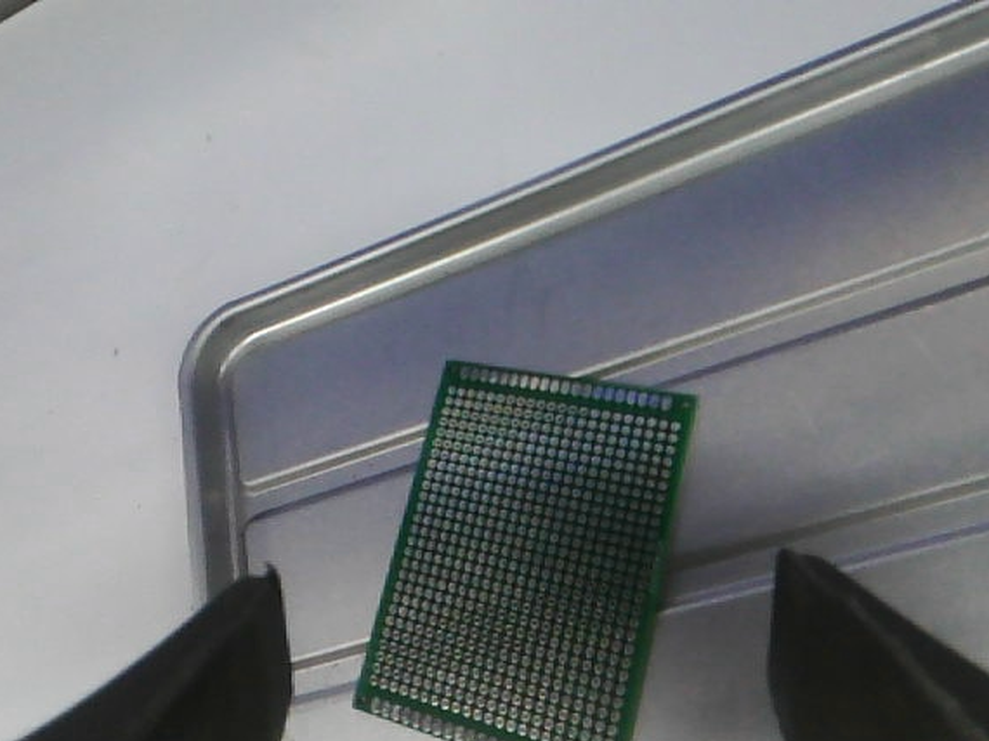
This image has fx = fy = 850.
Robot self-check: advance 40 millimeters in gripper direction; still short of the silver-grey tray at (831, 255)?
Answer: Yes
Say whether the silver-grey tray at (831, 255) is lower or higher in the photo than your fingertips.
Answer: Higher
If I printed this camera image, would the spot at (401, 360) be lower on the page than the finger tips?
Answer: No
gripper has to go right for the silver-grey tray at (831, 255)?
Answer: Yes
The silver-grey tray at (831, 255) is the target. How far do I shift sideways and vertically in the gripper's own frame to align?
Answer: 64 millimeters right, then 35 millimeters up
